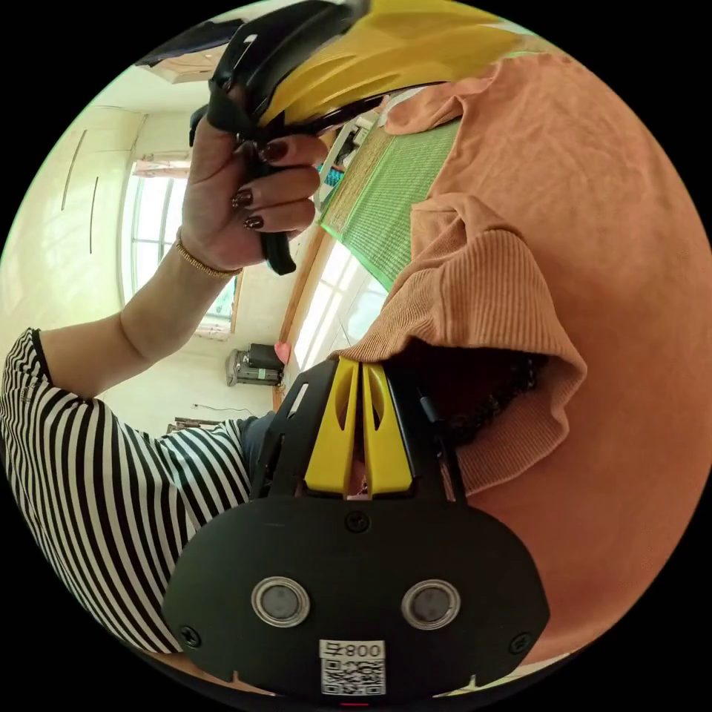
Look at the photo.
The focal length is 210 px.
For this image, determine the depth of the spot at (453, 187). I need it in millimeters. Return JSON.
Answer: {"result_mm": 235}
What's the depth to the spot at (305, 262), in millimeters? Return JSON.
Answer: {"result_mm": 3043}
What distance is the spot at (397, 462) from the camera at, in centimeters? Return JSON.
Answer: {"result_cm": 6.6}
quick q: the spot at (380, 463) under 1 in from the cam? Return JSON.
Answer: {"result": false}
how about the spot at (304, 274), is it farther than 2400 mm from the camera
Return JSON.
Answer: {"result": true}
